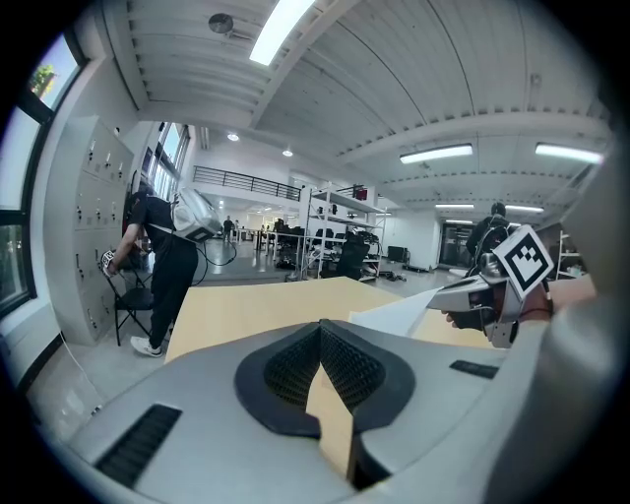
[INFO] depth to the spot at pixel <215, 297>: 1.7 ft.
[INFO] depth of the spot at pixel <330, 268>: 8.5 ft.
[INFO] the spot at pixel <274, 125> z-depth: 6.4 ft.
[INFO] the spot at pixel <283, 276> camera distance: 8.3 ft.
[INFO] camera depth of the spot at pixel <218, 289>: 1.9 ft.
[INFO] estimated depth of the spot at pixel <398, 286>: 10.7 ft.
